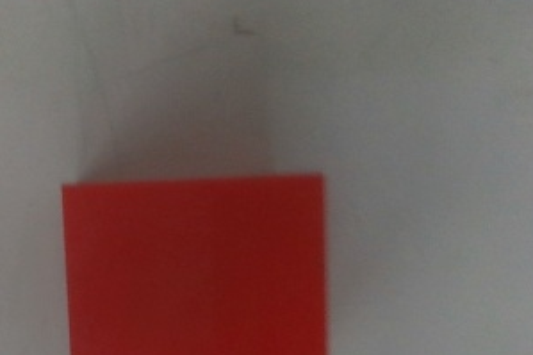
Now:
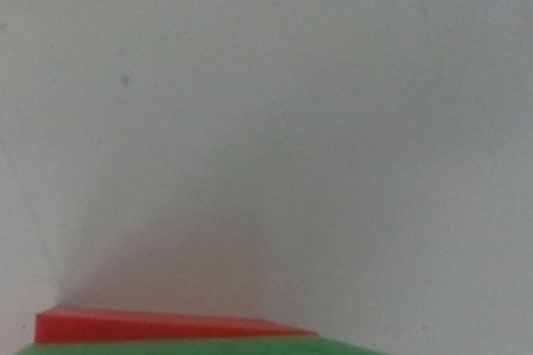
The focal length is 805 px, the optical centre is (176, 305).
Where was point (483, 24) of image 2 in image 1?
out of view
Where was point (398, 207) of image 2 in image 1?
out of view
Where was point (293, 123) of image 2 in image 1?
out of view
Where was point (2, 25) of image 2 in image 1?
out of view
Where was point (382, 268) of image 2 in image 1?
out of view
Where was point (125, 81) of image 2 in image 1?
out of view
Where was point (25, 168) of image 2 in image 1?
out of view
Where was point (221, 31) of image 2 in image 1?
out of view
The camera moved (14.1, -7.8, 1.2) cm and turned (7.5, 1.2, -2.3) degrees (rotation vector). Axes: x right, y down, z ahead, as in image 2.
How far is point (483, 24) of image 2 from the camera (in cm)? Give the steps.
Match in image 1: out of view, so can't triangulate
Estimated depth ≈ 19.1 cm
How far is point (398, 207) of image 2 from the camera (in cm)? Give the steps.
Match in image 1: out of view, so can't triangulate
Estimated depth ≈ 19.1 cm
